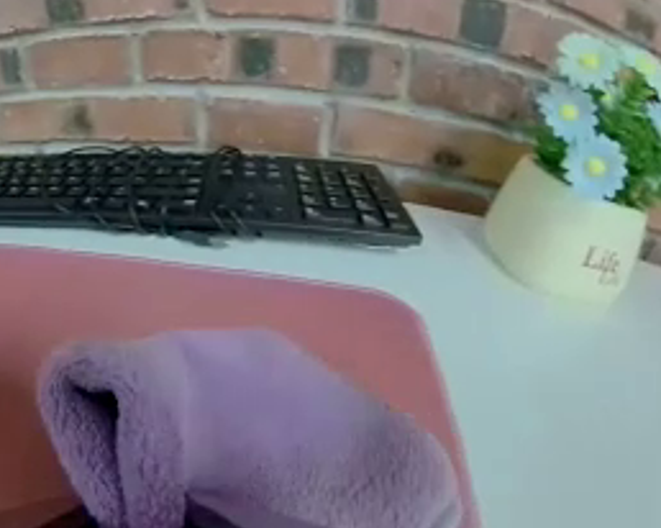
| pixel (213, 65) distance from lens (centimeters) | 32.6 |
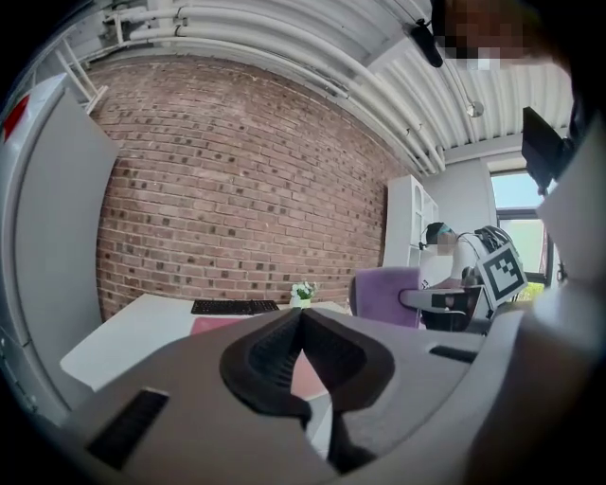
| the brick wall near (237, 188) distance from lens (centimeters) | 73.9 |
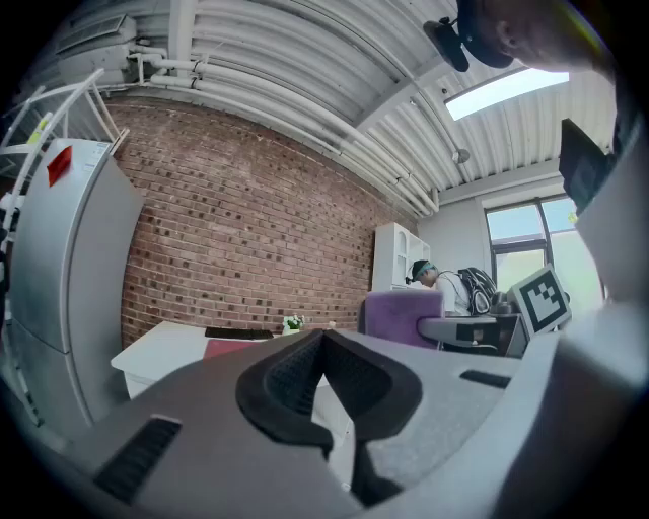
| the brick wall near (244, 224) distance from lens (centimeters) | 104.4 |
